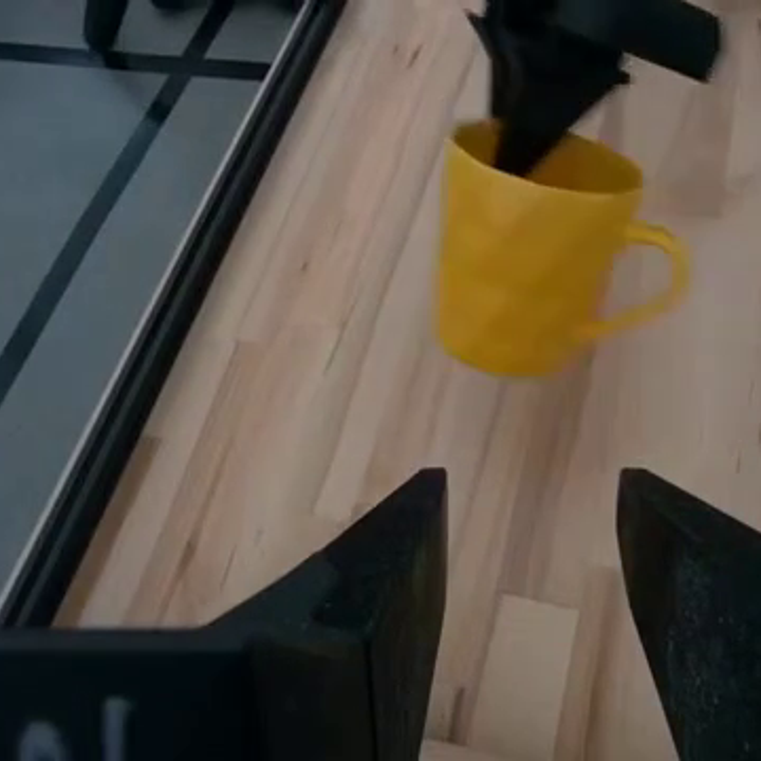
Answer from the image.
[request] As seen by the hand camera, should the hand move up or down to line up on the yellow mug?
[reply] up
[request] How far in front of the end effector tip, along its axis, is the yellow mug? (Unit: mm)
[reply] 175
